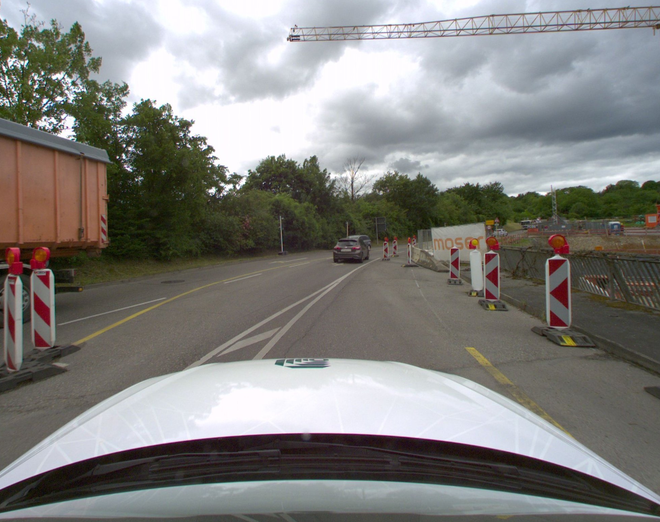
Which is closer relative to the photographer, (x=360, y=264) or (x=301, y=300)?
(x=301, y=300)

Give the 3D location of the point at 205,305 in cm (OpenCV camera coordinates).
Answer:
(-291, 102, 745)

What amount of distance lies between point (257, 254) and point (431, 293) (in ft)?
58.2

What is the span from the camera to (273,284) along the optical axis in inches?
441

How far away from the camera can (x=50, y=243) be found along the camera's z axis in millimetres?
6357

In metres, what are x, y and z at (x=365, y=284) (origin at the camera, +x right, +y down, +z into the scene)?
(1.15, 0.77, 11.35)

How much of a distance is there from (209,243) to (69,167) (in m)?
13.4

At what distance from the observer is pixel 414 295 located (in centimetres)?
904

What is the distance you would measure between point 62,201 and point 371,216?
136ft

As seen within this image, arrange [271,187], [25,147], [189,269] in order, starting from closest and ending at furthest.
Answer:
[25,147] < [189,269] < [271,187]

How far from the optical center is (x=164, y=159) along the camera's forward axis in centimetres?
1402

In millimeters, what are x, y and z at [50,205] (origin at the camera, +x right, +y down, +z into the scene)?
(-5879, -1130, 6270)

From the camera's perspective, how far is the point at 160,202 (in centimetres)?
1529

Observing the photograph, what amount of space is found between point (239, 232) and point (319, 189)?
15.8 meters

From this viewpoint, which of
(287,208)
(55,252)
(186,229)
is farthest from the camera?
(287,208)

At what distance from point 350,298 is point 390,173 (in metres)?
53.2

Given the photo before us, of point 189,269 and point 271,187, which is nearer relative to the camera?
point 189,269

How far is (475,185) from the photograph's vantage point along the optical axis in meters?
82.7

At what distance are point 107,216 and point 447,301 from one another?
28.1 ft

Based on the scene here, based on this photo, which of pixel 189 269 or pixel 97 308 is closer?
pixel 97 308

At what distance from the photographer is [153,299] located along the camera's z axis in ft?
27.1

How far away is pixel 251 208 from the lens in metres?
24.1

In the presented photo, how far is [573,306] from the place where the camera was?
661cm
